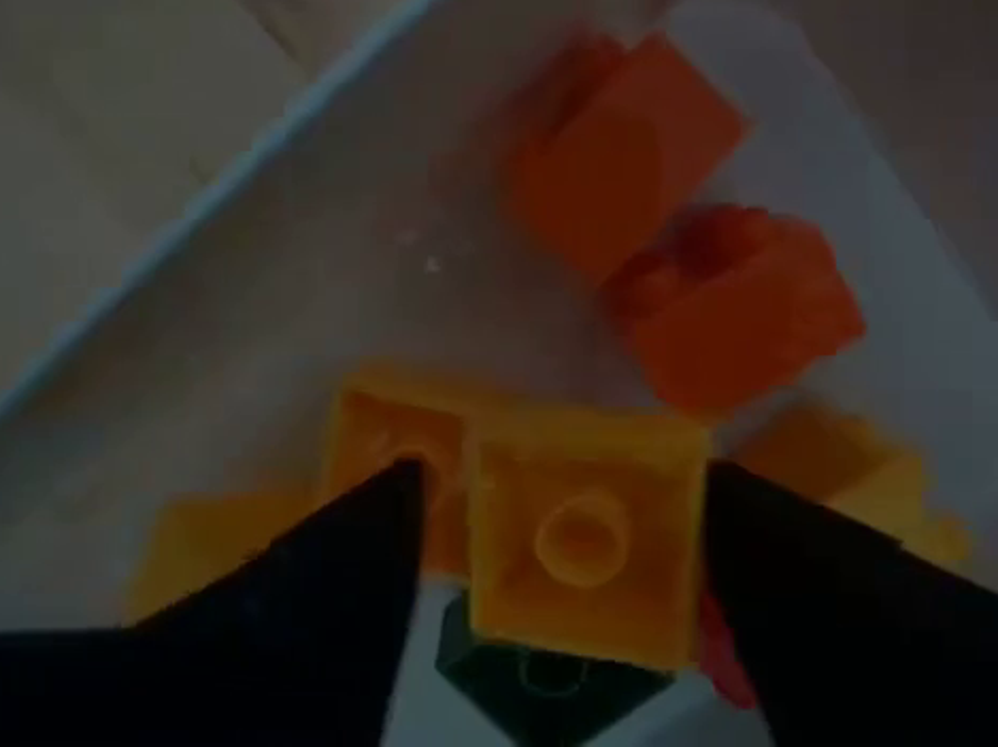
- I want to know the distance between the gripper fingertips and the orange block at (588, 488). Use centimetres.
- 1.7 centimetres
